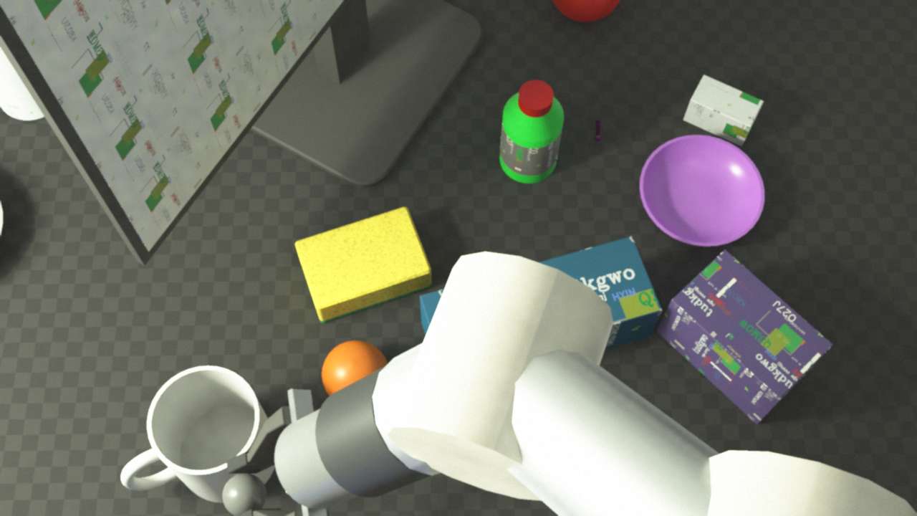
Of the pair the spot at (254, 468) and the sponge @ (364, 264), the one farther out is the sponge @ (364, 264).
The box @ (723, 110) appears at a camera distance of 41.8 inches.
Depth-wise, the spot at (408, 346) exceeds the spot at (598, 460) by 18.3 inches.
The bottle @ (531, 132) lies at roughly 39.2 inches from the camera.
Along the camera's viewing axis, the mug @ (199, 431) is 38.2 inches out.
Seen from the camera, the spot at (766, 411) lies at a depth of 37.2 inches.
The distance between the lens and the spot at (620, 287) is 37.7 inches.
